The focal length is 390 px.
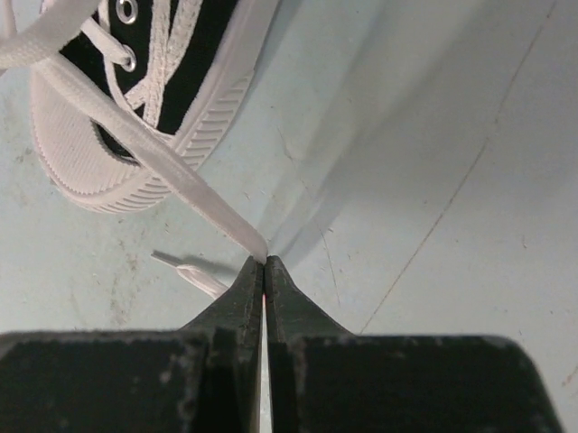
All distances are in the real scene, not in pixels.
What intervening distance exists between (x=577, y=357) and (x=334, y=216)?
9.9 cm

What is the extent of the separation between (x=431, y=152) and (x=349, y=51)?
0.160ft

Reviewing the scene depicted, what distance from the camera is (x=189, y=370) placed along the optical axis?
3.3cm

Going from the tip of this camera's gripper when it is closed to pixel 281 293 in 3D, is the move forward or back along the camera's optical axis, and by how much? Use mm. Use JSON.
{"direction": "back", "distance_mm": 46}

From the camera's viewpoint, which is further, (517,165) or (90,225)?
(90,225)

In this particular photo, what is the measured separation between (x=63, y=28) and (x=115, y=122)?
0.027m

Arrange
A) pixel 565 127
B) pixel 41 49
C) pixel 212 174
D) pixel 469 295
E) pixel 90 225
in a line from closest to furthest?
pixel 41 49 < pixel 565 127 < pixel 469 295 < pixel 212 174 < pixel 90 225

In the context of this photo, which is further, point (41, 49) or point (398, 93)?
point (398, 93)

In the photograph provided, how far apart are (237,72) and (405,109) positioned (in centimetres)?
6.4

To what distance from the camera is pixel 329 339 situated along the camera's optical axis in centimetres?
3.4

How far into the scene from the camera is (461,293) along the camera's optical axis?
152 mm

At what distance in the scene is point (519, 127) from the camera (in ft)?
0.440

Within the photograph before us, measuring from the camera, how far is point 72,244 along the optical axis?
0.230 m

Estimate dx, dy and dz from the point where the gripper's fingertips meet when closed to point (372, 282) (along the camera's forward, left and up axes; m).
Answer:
(0.015, -0.045, -0.010)

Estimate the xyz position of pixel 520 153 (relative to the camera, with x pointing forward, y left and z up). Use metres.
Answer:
(0.136, -0.078, 0.021)

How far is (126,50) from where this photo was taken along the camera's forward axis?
0.412 ft

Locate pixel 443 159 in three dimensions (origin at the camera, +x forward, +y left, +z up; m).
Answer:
(0.145, -0.056, 0.021)

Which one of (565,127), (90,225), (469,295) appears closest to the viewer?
(565,127)

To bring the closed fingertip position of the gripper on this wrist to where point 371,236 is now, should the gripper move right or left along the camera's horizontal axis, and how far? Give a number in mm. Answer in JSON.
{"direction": "right", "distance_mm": 43}

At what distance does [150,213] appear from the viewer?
20.1 cm

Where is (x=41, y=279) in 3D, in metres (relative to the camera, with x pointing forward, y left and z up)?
(0.248, 0.165, -0.042)

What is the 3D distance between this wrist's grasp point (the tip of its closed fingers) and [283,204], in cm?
3.4

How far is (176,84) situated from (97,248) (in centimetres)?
13.5

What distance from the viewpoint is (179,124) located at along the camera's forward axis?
0.462 feet

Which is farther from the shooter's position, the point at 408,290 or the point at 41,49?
the point at 408,290

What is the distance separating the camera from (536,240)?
0.457ft

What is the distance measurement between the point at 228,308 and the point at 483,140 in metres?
0.106
